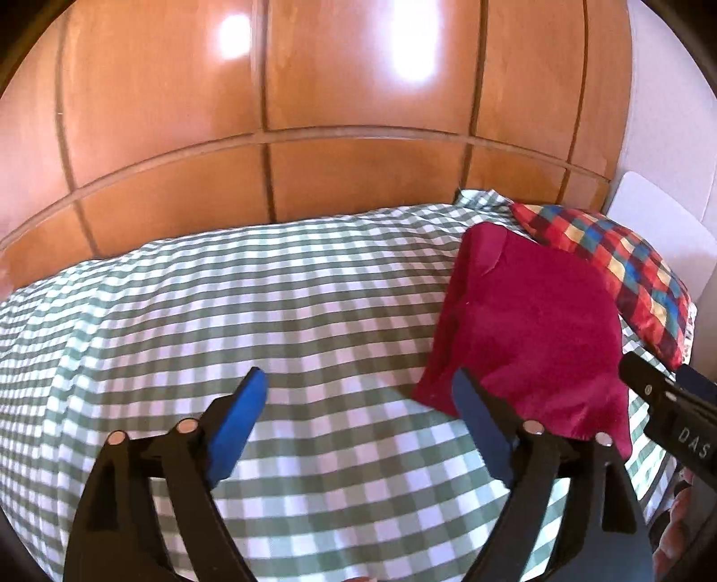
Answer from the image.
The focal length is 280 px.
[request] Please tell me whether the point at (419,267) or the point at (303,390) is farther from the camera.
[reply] point at (419,267)
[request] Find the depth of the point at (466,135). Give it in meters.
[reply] 0.456
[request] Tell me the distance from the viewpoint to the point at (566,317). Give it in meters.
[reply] 0.191
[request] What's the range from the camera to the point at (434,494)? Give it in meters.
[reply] 0.146
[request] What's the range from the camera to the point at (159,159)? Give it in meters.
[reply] 0.331
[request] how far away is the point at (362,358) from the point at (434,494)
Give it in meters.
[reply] 0.126
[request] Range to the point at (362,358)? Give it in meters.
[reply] 0.233
